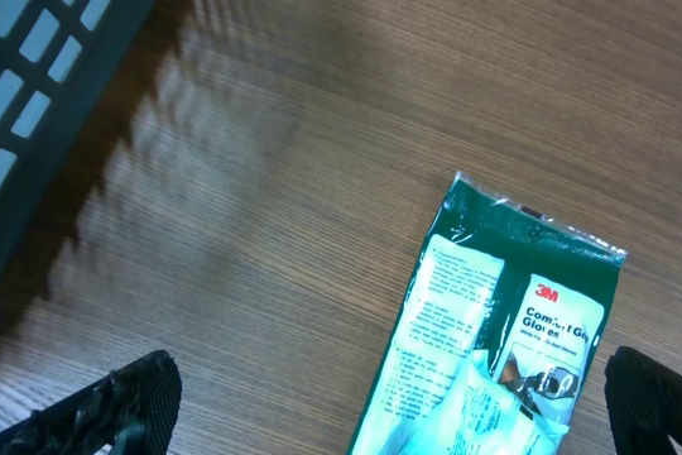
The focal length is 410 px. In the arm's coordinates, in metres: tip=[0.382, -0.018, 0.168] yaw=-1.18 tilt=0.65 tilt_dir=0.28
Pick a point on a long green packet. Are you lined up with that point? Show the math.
Long green packet: at (509, 296)
Going straight down, the gripper lands at: (368, 331)
Offset right in the image: about 0.092 m
Offset up in the image: about 0.023 m
Image right, in the arm's axes = (cos(yaw), sin(yaw)) = (cos(-1.18), sin(-1.18)) = (0.381, -0.925)
Image up, in the arm's axes = (-sin(yaw), cos(yaw)) = (0.925, 0.381)
Move = offset right * image right + offset up * image up = 0.092 * (0.381, -0.925) + 0.023 * (0.925, 0.381) = (0.056, -0.076) m
Target = tip + move = (0.382, -0.018) + (0.056, -0.076) = (0.438, -0.094) m
Distance to move = sqrt(0.056^2 + (-0.076)^2) = 0.094 m
Lined up (within 0.02 m)? 0.094 >= 0.02, so no
